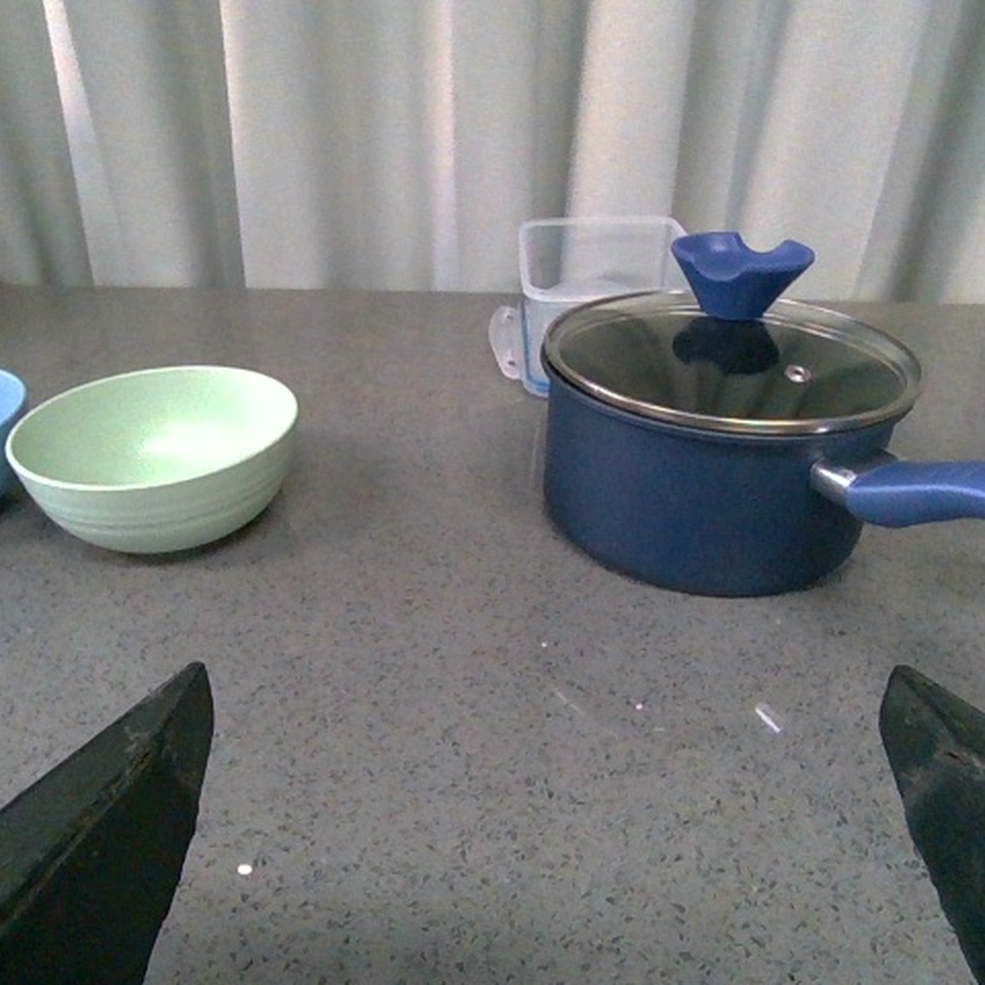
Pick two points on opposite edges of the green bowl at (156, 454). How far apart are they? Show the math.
Actual size ≈ 11.8 cm
Edges: (20, 478), (292, 444)
Size in pixels = sqrt((292 - 20)^2 + (478 - 444)^2) = 274 px
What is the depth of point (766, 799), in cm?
27.5
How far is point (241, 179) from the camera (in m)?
0.737
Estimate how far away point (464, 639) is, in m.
0.347
